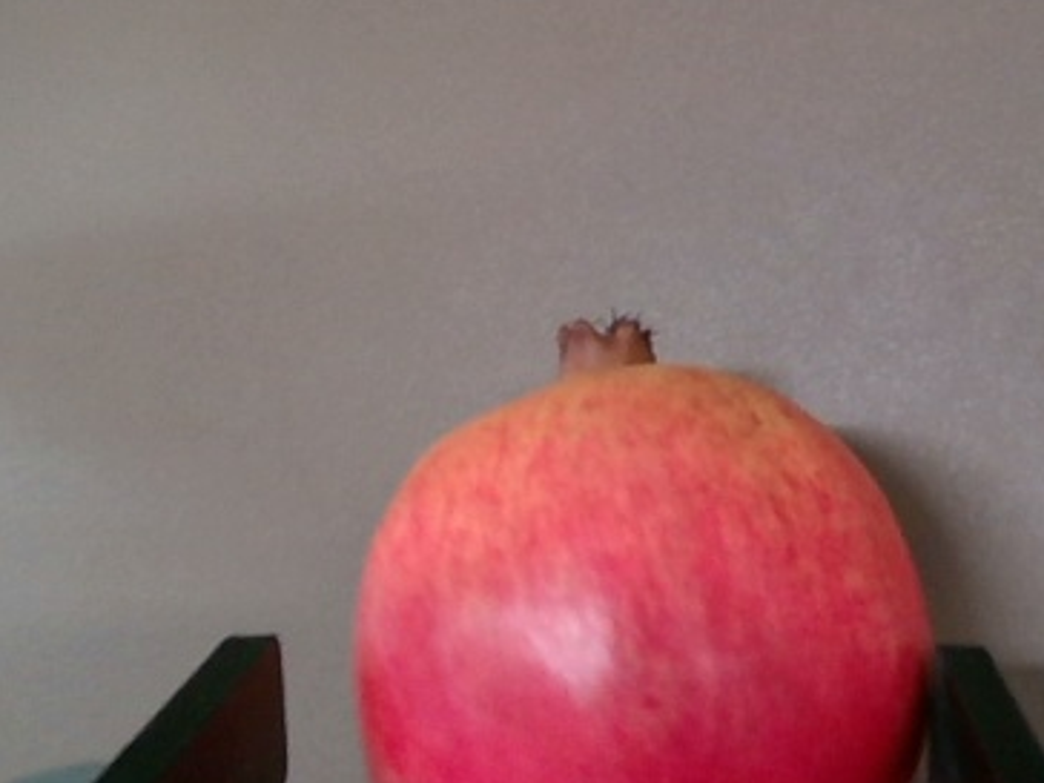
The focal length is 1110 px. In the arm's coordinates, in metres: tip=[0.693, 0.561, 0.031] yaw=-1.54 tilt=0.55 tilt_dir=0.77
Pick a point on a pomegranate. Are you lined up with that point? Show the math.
Pomegranate: pixel (641, 646)
Where the gripper would land: (616, 669)
Error right in the picture ≈ 0.022 m
Error up in the picture ≈ 0.005 m
Picture right, in the arm's axes = (cos(yaw), sin(yaw)) = (cos(-1.54), sin(-1.54)) = (0.031, -1.000)
Picture up, in the arm's axes = (-sin(yaw), cos(yaw)) = (1.000, 0.031)
Move = error right * picture right + error up * picture up = 0.022 * (0.031, -1.000) + 0.005 * (1.000, 0.031) = (0.006, -0.022) m
Goal = tip + move = (0.693, 0.561) + (0.006, -0.022) = (0.699, 0.539) m
Distance to move = sqrt(0.006^2 + (-0.022)^2) = 0.023 m
Lined up (within 0.02 m)? 0.023 >= 0.02, so no
